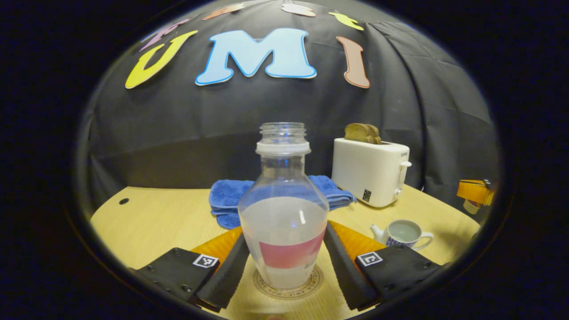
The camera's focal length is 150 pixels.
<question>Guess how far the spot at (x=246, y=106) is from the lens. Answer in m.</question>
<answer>0.372 meters</answer>
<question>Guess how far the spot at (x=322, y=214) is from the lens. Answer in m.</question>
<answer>0.093 meters</answer>
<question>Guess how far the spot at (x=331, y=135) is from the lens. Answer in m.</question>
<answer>0.459 meters</answer>
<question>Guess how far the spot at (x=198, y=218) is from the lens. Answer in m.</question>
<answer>0.267 meters</answer>
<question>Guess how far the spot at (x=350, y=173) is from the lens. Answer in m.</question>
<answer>0.377 meters</answer>
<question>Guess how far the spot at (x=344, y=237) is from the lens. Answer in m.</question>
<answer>0.100 meters</answer>
